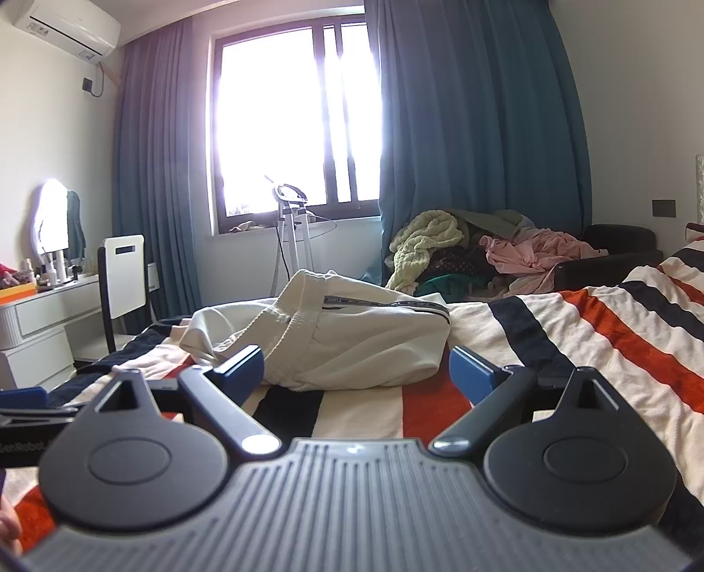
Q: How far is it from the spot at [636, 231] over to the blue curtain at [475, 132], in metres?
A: 1.11
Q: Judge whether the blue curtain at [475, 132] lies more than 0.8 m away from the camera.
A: yes
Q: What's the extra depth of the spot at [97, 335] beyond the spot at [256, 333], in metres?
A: 0.92
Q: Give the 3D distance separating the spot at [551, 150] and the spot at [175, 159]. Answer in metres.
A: 2.43
